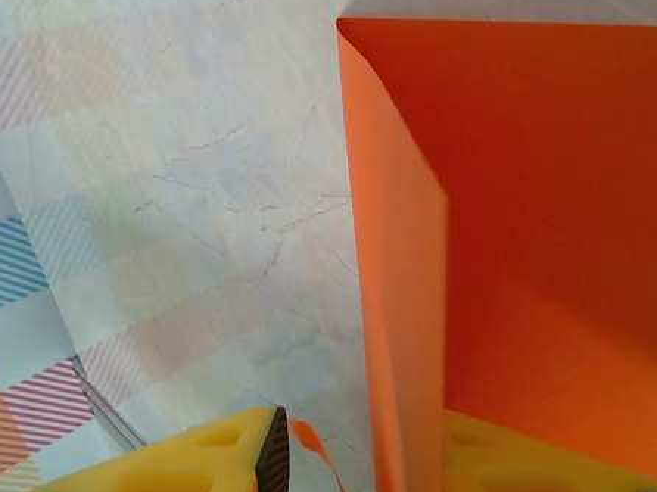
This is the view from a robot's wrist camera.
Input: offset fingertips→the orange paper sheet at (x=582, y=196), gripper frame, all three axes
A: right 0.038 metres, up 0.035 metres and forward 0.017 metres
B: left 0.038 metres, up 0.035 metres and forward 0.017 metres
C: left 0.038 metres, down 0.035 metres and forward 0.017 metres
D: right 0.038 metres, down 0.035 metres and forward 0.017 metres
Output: A: right 0.038 metres, up 0.035 metres and forward 0.017 metres
